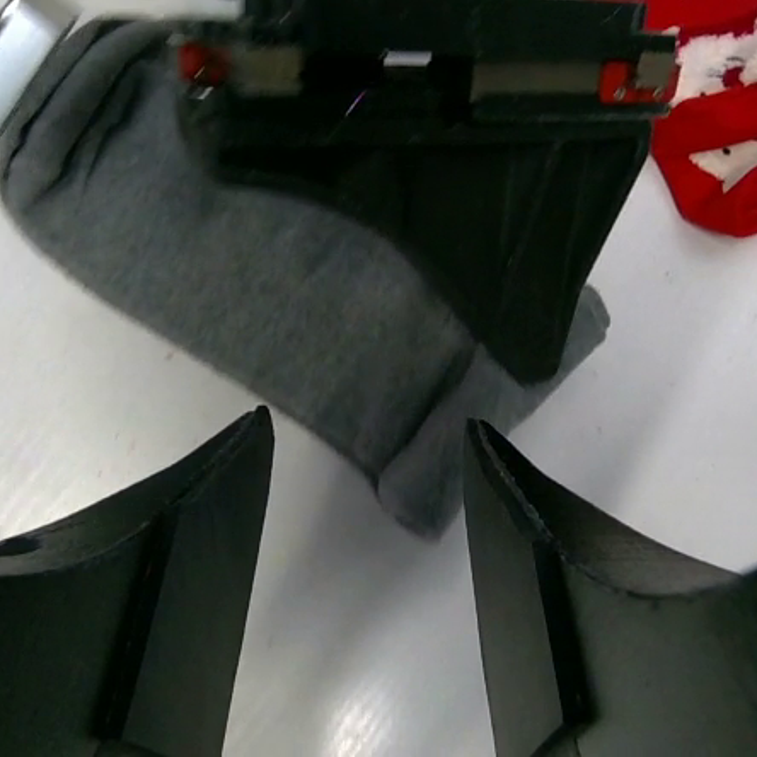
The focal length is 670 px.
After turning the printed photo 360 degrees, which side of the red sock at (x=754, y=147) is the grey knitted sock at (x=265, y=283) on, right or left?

Left.

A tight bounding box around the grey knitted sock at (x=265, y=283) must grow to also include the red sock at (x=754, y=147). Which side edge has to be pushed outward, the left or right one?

Right.

